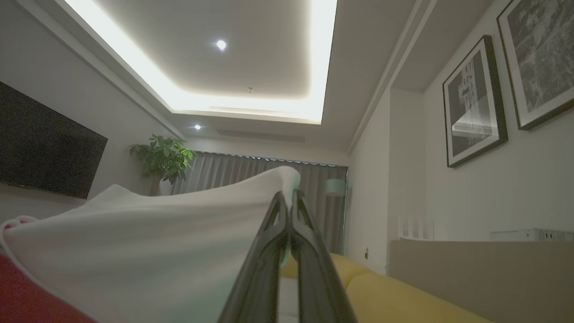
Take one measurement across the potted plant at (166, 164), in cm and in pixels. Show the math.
Physical size ~ 71.3 cm
Edge pixels: (152, 135), (175, 181)
Size in the image = sqrt((175 - 152)**2 + (181 - 135)**2) = 51 px
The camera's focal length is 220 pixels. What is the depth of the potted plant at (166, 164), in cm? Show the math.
Depth = focal length * physical size / size in the image = 220 * 71.3 / 51 = 307.6 cm
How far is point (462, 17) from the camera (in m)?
1.214
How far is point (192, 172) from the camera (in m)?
3.748
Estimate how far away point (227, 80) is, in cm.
259.8
